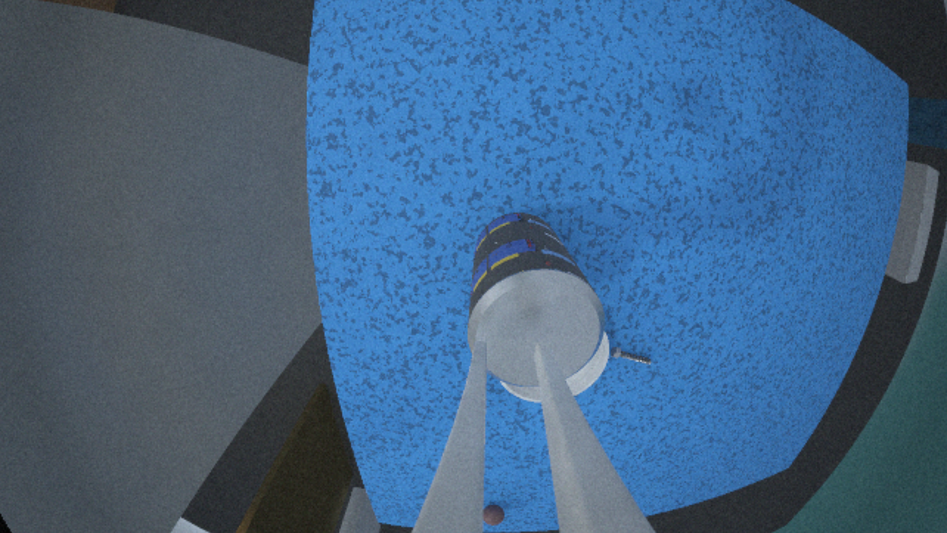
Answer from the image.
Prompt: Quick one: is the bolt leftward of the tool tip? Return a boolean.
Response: False

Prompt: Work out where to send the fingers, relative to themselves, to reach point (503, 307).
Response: Left: 0.3 cm, up: 1.2 cm, forward: 1.5 cm

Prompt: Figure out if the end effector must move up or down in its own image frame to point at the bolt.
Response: Down

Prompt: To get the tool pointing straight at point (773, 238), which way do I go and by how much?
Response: Right: 27.6 cm, up: 0.8 cm

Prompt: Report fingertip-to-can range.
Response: 2.3 cm

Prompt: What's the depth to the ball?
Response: 34.1 cm

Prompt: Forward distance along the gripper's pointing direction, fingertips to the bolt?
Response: 13.6 cm

